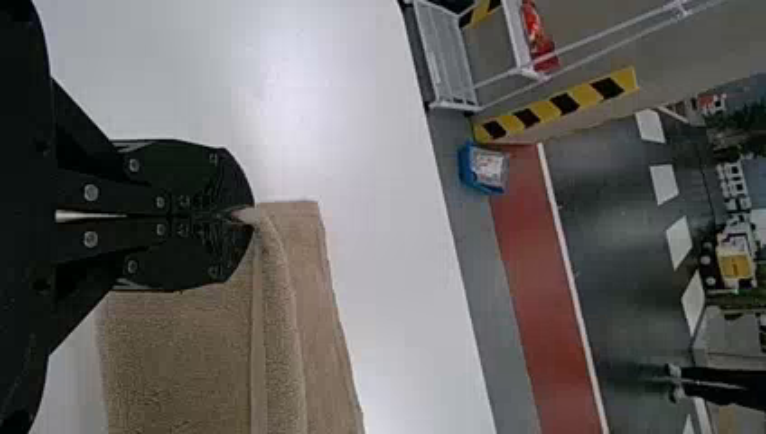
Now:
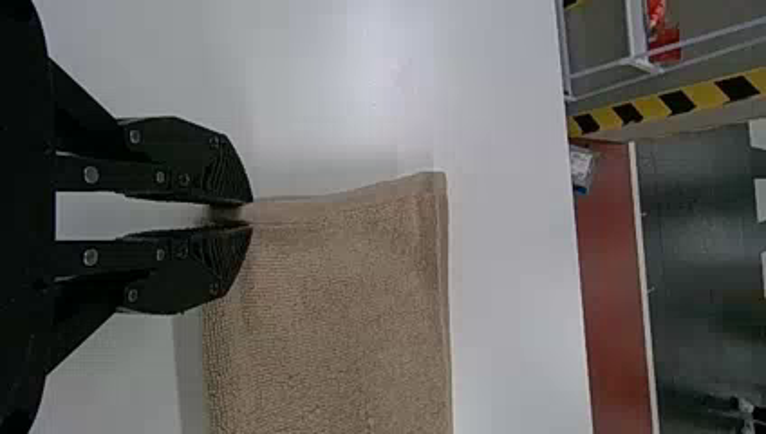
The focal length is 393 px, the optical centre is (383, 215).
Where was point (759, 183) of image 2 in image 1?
[655, 170]
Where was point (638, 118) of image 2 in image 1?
[536, 121]
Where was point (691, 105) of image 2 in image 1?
[576, 105]
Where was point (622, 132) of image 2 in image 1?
[527, 135]
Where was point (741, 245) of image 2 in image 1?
[647, 225]
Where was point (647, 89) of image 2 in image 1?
[538, 95]
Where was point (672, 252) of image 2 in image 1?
[590, 238]
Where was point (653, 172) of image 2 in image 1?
[560, 168]
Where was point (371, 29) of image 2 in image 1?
[221, 47]
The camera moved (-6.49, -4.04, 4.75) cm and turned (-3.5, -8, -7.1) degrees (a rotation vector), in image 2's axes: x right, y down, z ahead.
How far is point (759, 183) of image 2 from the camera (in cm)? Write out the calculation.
Same point in image 1: (655, 170)
Lens distortion: small
Without the rotation = (655, 170) rotated by (3.5, 8, 7.1) degrees = (753, 181)
Disparity in x = 753 − 759 = -6 px, too small to triangulate
Depth by eye ≈ 502.4 cm
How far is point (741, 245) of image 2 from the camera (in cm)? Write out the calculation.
Same point in image 1: (647, 225)
Lens distortion: small
Without the rotation = (647, 225) rotated by (3.5, 8, 7.1) degrees = (732, 241)
Disparity in x = 732 − 741 = -9 px, too small to triangulate
Depth by eye ≈ 428.8 cm
